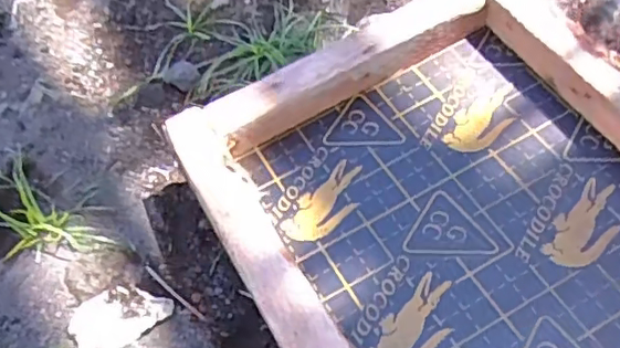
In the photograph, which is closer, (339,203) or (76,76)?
(339,203)

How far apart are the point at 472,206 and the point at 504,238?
0.05 meters

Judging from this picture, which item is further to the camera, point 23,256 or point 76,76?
point 76,76

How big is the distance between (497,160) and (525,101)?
0.286 feet

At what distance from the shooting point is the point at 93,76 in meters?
0.93

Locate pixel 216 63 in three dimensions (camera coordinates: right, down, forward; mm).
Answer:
(-119, -142, 905)

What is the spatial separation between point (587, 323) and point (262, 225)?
0.32 m

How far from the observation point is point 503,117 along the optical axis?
722mm

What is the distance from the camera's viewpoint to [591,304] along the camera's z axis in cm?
57.3

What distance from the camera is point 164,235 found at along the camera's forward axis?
77.1 centimetres

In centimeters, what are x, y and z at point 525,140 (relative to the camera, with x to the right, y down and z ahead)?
(23.3, -3.5, 70.1)

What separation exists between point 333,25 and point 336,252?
355 millimetres

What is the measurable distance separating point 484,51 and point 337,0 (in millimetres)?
224

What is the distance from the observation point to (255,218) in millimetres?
661

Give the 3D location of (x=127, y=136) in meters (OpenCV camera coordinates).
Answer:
(-0.223, -0.044, 0.865)

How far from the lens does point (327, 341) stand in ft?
1.81

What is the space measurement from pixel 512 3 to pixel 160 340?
520 mm

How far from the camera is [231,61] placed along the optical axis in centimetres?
89.5

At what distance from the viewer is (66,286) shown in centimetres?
70.8

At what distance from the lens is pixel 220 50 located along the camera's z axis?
0.92m
